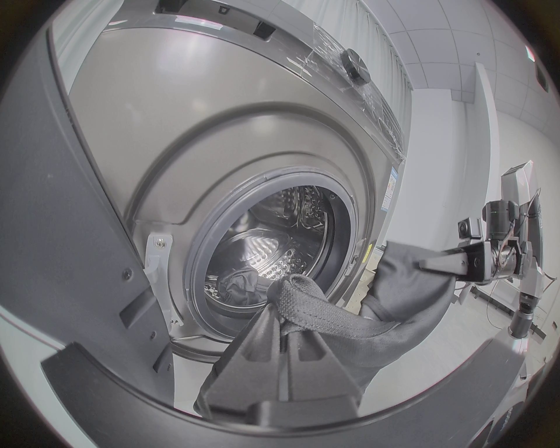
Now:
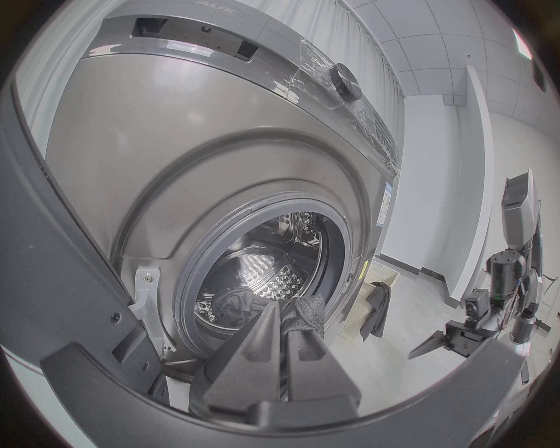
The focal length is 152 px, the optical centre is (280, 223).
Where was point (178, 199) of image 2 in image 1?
[196, 164]
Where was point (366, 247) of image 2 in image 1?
[370, 230]
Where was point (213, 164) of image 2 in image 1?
[231, 132]
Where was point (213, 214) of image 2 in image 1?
[229, 180]
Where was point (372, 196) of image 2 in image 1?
[378, 179]
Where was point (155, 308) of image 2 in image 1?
[165, 276]
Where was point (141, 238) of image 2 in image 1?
[156, 201]
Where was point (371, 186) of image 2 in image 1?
[377, 169]
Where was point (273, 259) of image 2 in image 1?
[277, 243]
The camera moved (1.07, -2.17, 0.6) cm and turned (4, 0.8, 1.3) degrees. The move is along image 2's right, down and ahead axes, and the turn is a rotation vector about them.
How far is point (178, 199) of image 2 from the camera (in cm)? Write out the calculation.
Same point in image 1: (196, 164)
Lens distortion: too large to triangulate
Estimated depth ~ 11.4 cm
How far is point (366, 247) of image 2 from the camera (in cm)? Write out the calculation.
Same point in image 1: (370, 230)
Lens distortion: too large to triangulate
Estimated depth ~ 32.9 cm
